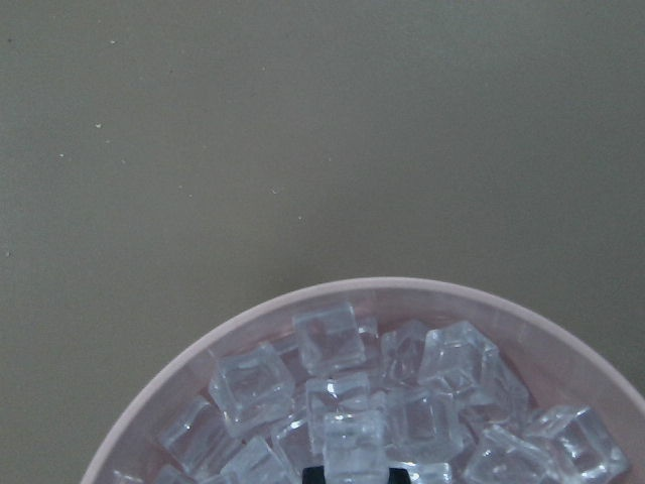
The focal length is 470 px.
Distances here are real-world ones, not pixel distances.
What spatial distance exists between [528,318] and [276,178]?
0.147 m

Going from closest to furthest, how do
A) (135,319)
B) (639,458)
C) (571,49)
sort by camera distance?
(639,458)
(135,319)
(571,49)

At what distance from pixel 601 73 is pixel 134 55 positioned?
262 millimetres

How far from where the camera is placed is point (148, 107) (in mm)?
256

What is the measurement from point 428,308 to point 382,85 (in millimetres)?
138

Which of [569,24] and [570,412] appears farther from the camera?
[569,24]

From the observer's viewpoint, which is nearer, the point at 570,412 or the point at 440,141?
the point at 570,412

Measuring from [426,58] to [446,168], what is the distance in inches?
2.53

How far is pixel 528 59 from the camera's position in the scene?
0.264 metres

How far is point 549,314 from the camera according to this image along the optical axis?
24.2cm

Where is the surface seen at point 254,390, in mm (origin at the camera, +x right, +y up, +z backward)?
(-25, -53, -170)

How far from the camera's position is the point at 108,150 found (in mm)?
252

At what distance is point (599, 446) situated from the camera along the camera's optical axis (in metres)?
0.161

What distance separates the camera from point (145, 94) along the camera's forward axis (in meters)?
0.257

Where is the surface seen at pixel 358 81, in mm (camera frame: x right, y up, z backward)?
(20, 91, -260)

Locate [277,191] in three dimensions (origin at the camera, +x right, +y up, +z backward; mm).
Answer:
(-24, 29, -250)

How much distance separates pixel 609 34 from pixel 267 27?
19.5 centimetres

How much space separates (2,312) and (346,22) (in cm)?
24.0

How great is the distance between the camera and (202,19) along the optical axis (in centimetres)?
26.4

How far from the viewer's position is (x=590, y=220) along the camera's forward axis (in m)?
0.250

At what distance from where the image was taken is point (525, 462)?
16.7 centimetres

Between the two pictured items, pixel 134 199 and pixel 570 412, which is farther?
pixel 134 199

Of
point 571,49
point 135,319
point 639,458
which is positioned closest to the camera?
point 639,458
